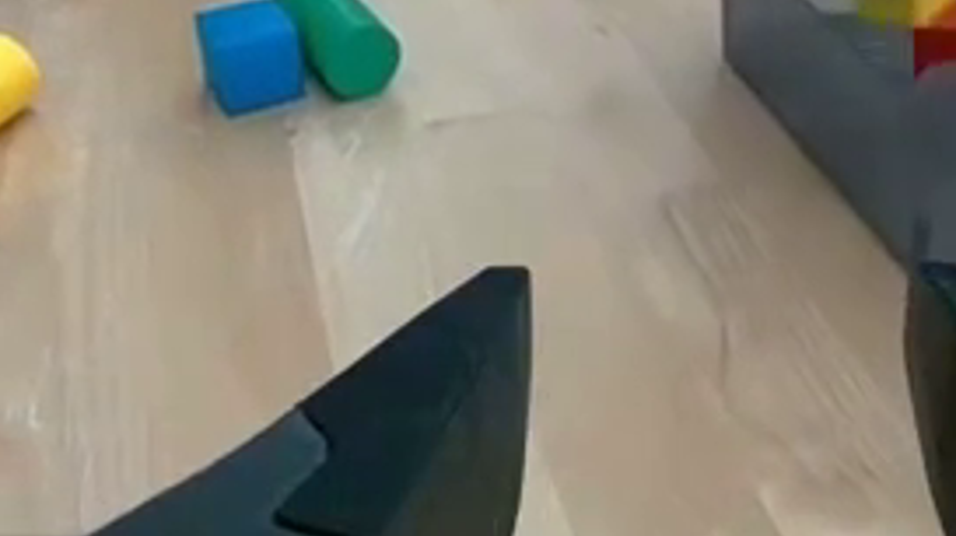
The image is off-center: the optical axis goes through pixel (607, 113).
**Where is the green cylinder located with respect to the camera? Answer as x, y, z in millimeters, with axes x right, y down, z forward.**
(-95, -24, 416)

